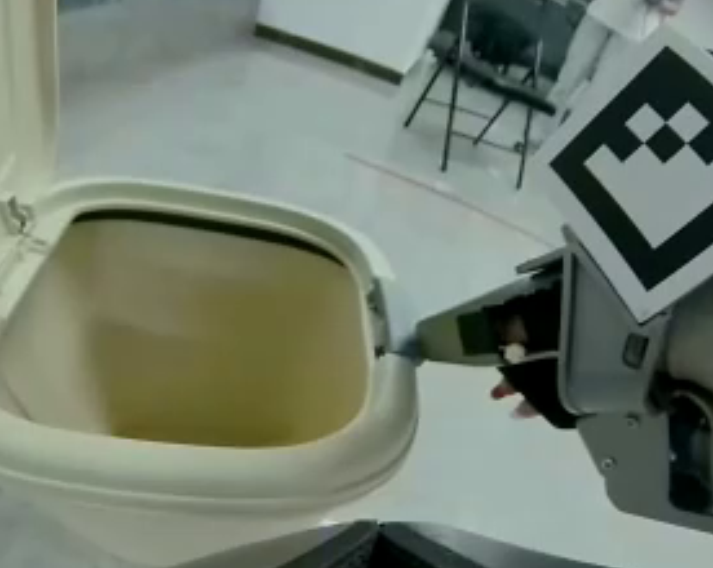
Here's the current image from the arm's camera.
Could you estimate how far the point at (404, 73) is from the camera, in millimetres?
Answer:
2387 millimetres
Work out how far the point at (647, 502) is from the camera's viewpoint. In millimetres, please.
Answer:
123 millimetres
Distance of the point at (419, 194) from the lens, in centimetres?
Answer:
129.2 centimetres
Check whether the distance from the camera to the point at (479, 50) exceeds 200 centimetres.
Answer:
yep
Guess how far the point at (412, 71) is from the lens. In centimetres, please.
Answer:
272.2 centimetres
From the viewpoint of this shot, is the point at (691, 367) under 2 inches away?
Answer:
nope
